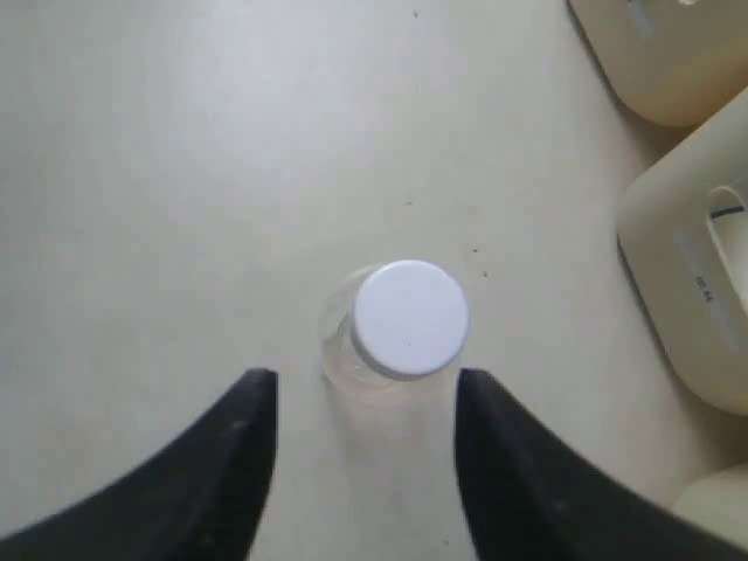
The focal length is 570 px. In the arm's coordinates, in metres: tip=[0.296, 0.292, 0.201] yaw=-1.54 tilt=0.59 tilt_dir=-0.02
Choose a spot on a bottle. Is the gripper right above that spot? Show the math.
Bottle: pixel (403, 329)
Where the gripper would land: (351, 397)
Error right in the image: about 0.014 m
Error up in the image: about 0.024 m
Image right, in the arm's axes = (cos(yaw), sin(yaw)) = (cos(-1.54), sin(-1.54)) = (0.031, -1.000)
Image up, in the arm's axes = (-sin(yaw), cos(yaw)) = (1.000, 0.031)
Move = error right * image right + error up * image up = 0.014 * (0.031, -1.000) + 0.024 * (1.000, 0.031) = (0.024, -0.013) m
Goal = tip + move = (0.296, 0.292) + (0.024, -0.013) = (0.320, 0.279) m
Length of the move = sqrt(0.024^2 + (-0.013)^2) = 0.027 m
Lined up (within 0.02 m)? 0.027 >= 0.02, so no
